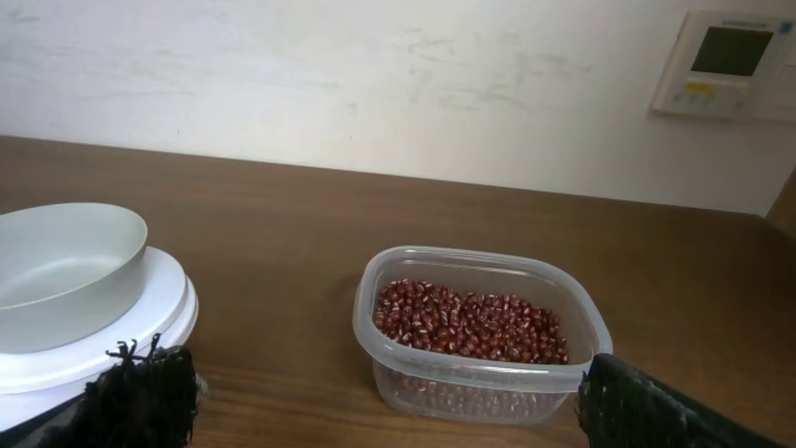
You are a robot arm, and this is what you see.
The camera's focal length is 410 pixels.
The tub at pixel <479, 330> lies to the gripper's right.
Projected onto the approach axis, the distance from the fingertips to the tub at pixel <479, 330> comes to 0.15 m.
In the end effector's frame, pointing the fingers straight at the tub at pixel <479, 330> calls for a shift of 0.06 m right and 0.11 m down.
